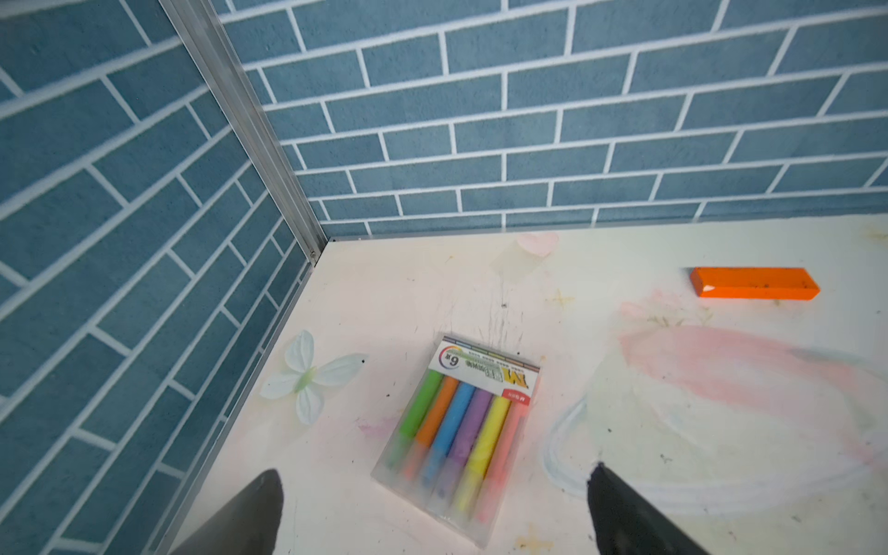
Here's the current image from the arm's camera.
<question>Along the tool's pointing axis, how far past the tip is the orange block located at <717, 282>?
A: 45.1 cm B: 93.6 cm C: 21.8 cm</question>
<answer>C</answer>
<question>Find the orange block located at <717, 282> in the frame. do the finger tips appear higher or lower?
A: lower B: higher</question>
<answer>A</answer>
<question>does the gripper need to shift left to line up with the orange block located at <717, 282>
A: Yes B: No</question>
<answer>B</answer>
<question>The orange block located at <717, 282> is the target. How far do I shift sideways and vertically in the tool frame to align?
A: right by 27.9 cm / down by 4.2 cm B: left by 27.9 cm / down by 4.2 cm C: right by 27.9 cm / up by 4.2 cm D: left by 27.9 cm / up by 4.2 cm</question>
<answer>A</answer>
